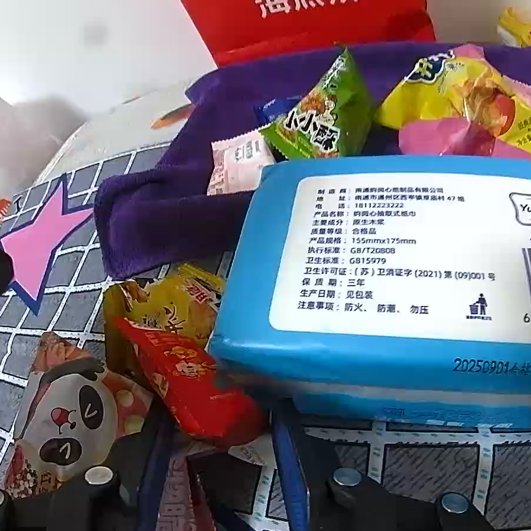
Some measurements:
**Question:** What horizontal direction, left or right, takes the green packet at <329, 124> to the red snack packet at <214, 412> in this picture?
**Answer:** Left

**Question:** To reach the red snack packet at <214, 412>, does the tissue pack at <453, 292> need to go left or right, judging by the image?
**Answer:** Left

**Question:** where is the red paper bag at <280, 9> relative to the tissue pack at <453, 292> in camera left/right, up/down, forward/back terms?
**Answer:** 1.0 centimetres left, then 27.1 centimetres up, then 15.7 centimetres forward

